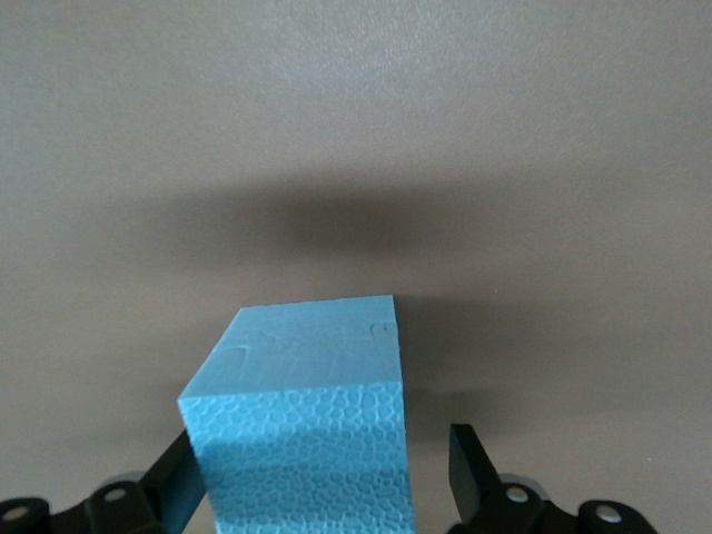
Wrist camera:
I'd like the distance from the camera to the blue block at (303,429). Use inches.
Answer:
About 4.3 in.
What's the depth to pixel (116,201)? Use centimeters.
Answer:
I'd estimate 14.8 cm.
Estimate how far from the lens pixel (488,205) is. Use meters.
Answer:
Pixel (488,205) sits about 0.147 m away.
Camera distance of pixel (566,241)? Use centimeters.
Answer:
15.0 cm or so.
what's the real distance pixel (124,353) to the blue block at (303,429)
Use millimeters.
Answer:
Looks like 98 mm.
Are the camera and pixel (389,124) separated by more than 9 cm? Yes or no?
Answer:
yes
